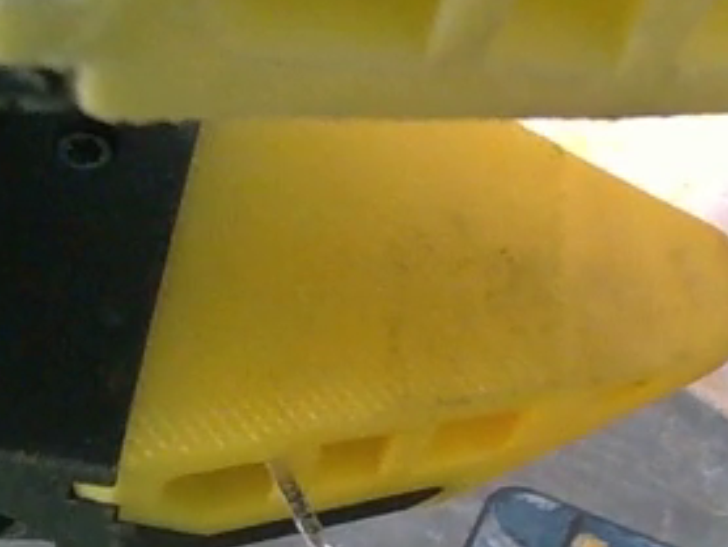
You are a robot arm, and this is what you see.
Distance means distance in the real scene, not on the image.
Say how far pixel (x=286, y=297) is from pixel (x=200, y=286). -> 0.8 cm
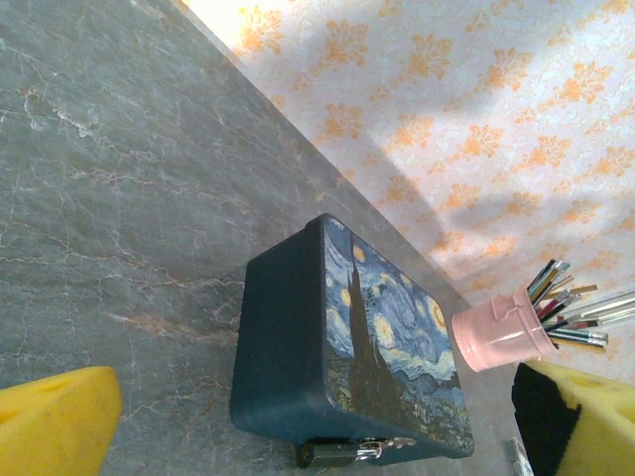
Say how far pixel (x=436, y=391) is from pixel (x=323, y=30). -> 37.1 cm
